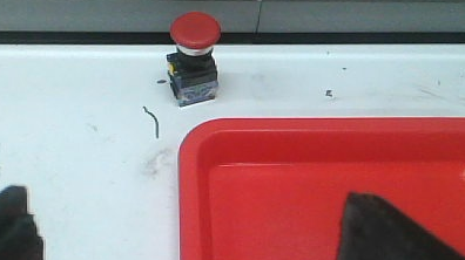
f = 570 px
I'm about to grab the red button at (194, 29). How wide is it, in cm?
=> 4 centimetres
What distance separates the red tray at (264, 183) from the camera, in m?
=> 0.44 metres
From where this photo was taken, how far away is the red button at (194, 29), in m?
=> 0.44 metres
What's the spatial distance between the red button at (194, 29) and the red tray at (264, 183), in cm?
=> 13 centimetres
